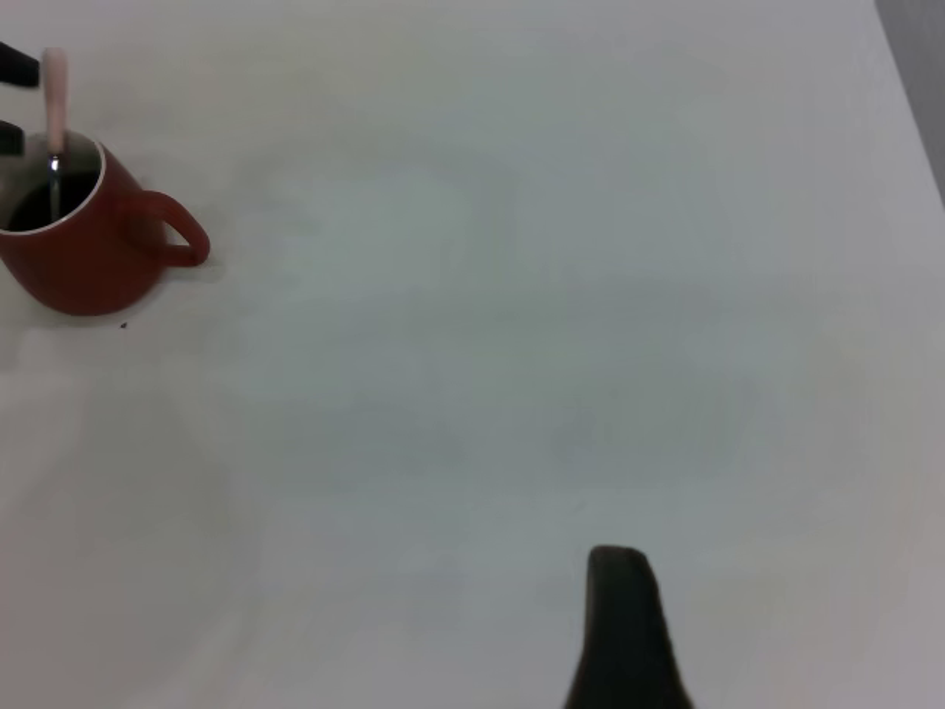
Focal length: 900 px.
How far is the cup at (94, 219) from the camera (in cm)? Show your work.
Actual size ≈ 10.0 cm
Opposite edges: (35, 298), (129, 175)
Size in the image = √((129 - 35)² + (298 - 175)²) = 155 px
Distance = focal length · actual size / size in the image = 900 · 10.0 / 155 = 58.1 cm
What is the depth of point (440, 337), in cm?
56.6
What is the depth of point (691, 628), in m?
0.468
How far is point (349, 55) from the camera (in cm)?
69.9
